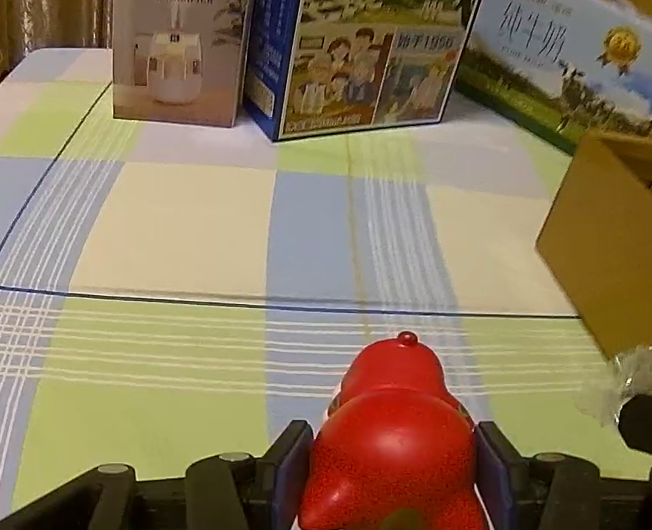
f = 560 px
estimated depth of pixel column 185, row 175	19.3 inches.
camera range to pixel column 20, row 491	10.0 inches.
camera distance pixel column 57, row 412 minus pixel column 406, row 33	-9.3 inches.
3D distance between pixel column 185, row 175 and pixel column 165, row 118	4.0 inches.
